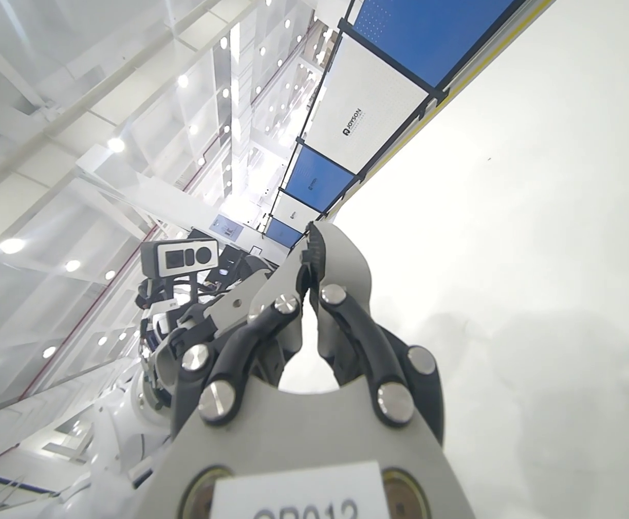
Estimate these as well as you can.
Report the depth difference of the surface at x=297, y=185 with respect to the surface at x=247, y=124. That's about -3.00 m.
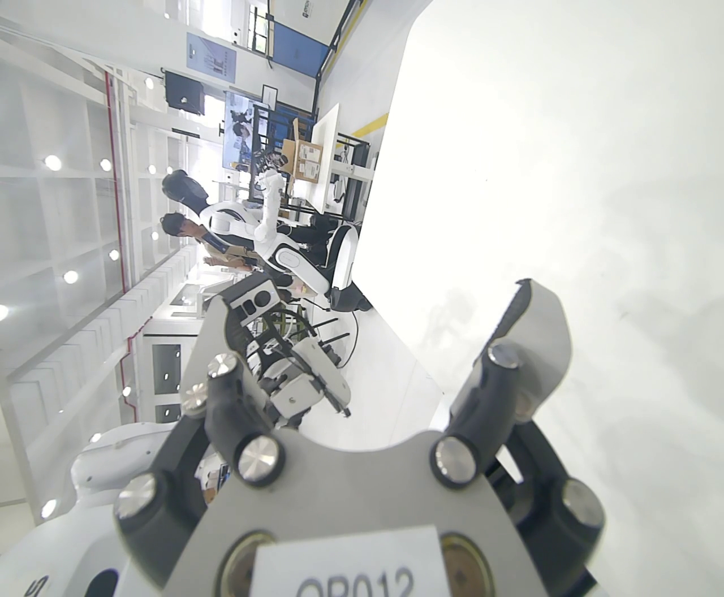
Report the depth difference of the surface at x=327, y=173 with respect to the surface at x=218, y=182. That's about -3.53 m.
